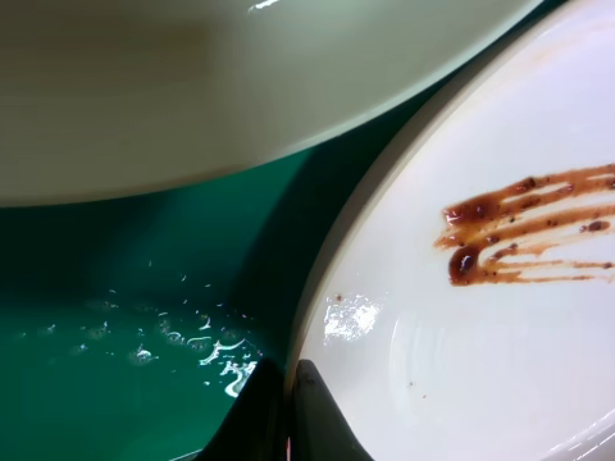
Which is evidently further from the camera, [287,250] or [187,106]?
[287,250]

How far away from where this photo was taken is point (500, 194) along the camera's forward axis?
9.8 cm

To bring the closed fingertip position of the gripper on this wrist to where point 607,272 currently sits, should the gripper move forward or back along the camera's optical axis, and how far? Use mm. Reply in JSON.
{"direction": "forward", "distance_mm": 33}

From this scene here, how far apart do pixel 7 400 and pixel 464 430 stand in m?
0.132

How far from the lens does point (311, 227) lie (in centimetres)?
9.0

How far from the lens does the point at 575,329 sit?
0.137m

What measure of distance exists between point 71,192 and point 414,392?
0.342 feet

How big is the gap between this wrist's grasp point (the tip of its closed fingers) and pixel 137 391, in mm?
35

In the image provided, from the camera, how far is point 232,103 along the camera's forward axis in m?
0.060

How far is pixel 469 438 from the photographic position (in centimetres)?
14.2

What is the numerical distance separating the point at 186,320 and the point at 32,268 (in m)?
0.032

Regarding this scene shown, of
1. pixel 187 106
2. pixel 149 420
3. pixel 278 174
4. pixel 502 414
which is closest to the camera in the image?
pixel 187 106

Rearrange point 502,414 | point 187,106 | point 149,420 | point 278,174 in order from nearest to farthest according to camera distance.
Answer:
point 187,106 → point 278,174 → point 149,420 → point 502,414

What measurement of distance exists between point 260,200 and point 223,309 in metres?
0.028

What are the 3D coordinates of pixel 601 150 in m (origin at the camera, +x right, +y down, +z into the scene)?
(0.070, -0.019, 0.103)

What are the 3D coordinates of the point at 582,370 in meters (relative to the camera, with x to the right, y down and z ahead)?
(0.097, 0.050, 0.151)

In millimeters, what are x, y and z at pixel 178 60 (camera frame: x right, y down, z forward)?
(-18, -24, 58)

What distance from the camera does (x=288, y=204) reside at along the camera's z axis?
8.5 cm

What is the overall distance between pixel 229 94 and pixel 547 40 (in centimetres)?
6.3

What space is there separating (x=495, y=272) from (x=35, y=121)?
0.345ft

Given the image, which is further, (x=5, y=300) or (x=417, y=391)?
(x=417, y=391)

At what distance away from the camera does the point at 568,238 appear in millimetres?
113

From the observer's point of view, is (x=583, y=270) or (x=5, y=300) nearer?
(x=5, y=300)

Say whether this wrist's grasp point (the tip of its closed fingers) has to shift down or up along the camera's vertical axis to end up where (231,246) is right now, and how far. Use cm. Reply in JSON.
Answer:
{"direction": "up", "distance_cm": 3.1}

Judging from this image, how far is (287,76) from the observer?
2.43 inches

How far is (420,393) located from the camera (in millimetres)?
122

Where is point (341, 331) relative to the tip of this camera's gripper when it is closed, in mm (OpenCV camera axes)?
(14, -11, 3)
